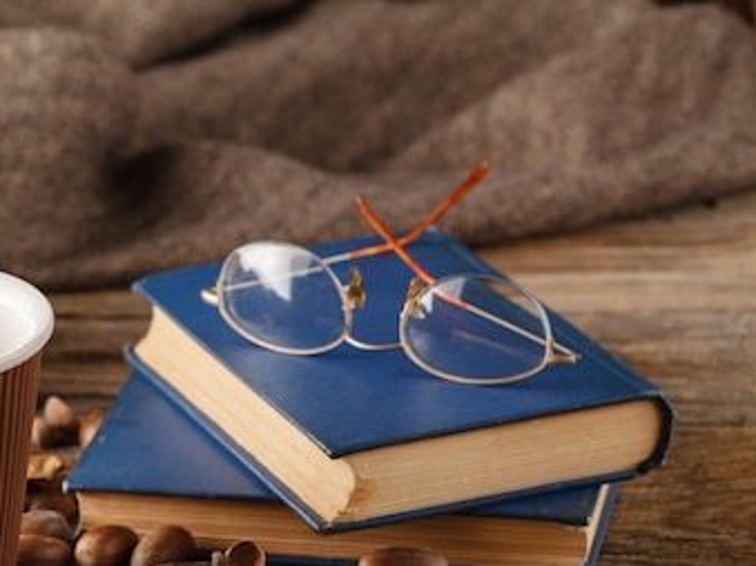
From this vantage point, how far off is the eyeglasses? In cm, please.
83.1
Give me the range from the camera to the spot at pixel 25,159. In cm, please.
106.2
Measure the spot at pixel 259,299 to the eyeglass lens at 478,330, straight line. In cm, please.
7.7
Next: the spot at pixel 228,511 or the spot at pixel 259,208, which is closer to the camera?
spot at pixel 228,511
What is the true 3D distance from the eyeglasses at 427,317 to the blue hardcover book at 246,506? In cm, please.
8.7
